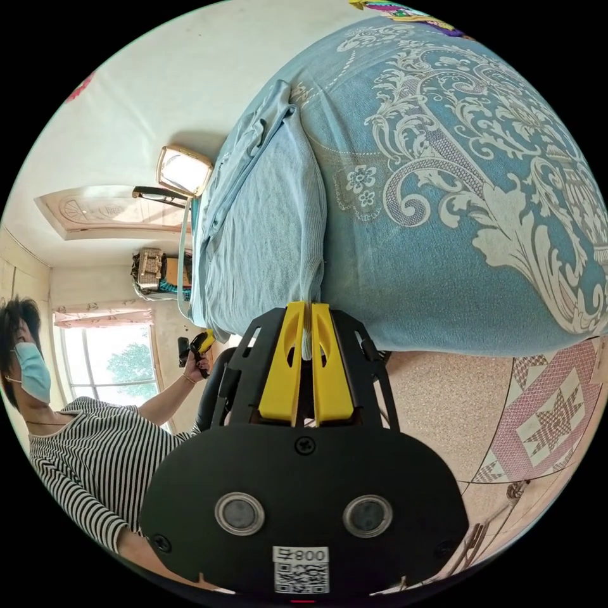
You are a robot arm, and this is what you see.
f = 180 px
camera depth of the spot at (229, 301):
43.0 centimeters.
the spot at (248, 159) distance to camera:
34.6 centimeters.
the spot at (269, 180) distance to camera:
29.5 centimeters.
nearer of the spot at (194, 316) and the spot at (149, 341):
The spot at (194, 316).
lens-to-spot at (348, 291) distance:
17.2 centimeters.
the spot at (171, 325) z distance from camera:
254.6 centimeters.
line length the spot at (248, 159) to the spot at (194, 316):
87.2 centimeters.
